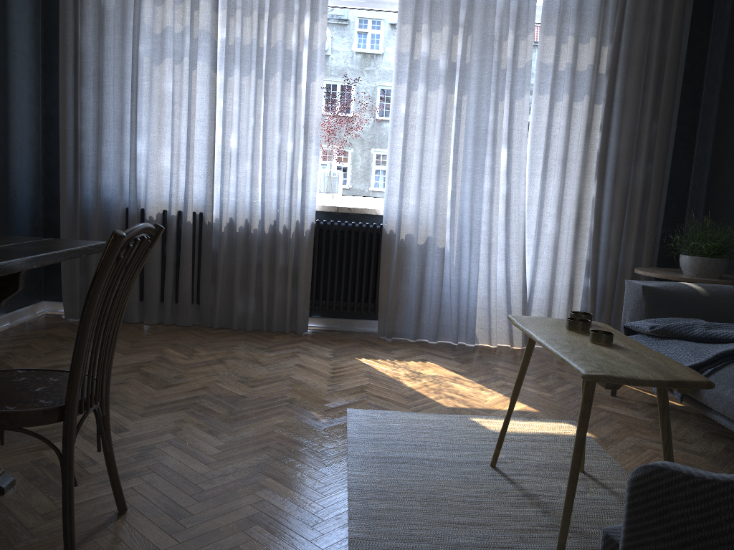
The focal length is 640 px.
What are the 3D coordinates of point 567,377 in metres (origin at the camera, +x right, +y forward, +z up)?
(1.11, 3.51, -0.51)

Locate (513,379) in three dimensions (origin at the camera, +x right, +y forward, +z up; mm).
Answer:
(783, 3396, -503)

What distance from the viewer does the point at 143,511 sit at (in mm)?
1779

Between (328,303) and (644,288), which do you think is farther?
(328,303)

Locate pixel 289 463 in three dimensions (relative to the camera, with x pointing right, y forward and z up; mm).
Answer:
(-262, 2157, -607)

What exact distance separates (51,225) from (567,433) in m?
3.44

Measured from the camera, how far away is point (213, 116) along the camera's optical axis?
3.92 m

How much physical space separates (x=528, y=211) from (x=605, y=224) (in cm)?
51

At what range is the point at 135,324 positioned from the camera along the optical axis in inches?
161

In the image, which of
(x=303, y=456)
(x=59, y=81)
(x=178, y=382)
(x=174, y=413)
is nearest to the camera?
(x=303, y=456)

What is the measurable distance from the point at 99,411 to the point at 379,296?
8.74ft

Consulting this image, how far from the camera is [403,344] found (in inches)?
159

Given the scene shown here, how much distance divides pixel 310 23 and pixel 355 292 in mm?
1686

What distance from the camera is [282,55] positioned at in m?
3.91

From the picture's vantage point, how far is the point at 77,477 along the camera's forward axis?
6.42ft

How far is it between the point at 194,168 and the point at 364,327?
1.52 m

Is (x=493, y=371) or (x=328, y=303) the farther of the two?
(x=328, y=303)

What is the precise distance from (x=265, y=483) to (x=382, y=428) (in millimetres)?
658

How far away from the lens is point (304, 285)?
409 cm

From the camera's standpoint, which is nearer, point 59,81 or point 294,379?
point 294,379

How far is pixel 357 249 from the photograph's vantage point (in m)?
4.12

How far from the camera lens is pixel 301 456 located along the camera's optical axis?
2.22 meters

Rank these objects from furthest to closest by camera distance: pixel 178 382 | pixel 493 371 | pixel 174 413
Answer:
1. pixel 493 371
2. pixel 178 382
3. pixel 174 413
